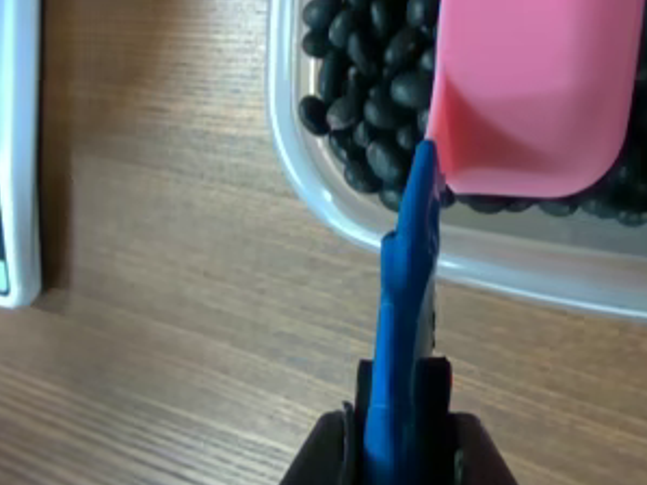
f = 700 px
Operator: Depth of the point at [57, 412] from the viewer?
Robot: 354 mm
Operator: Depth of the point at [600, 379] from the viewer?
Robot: 213 mm
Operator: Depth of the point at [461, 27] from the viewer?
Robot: 126 mm
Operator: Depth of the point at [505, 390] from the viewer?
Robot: 230 mm
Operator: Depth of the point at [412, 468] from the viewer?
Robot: 79 mm
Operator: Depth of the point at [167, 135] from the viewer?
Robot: 295 mm
